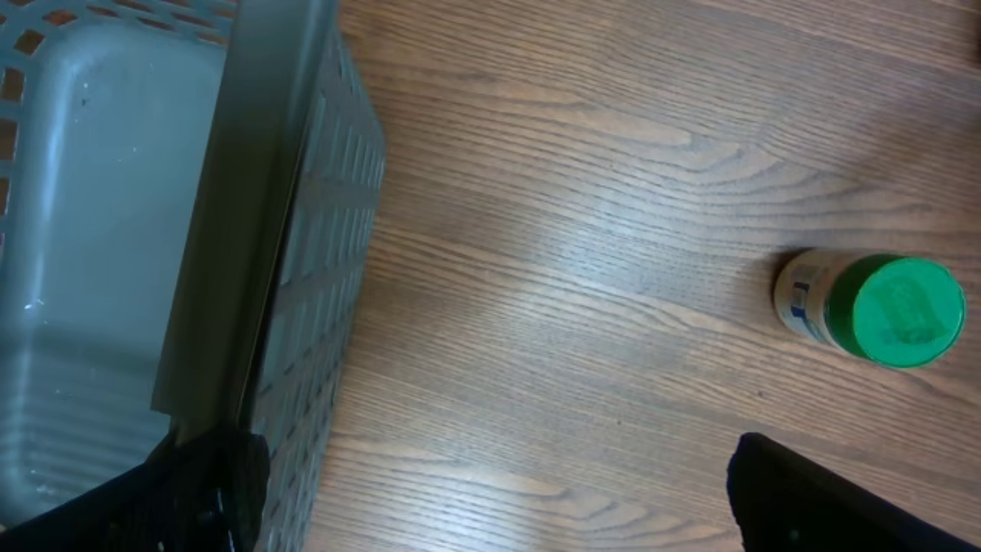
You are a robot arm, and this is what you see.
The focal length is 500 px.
Forward gap along the gripper's axis between gripper tips and the grey basket at (273, 224), in centimetres?
3.0
So how far away from us is the bottle in this picture, in centimetres?
28.5
Tell me the sideways distance I'd have to cover to line up with the grey basket at (273, 224). Give it in centimetres. Positive means right.
-4.6
The bottle left of the gripper?
No.
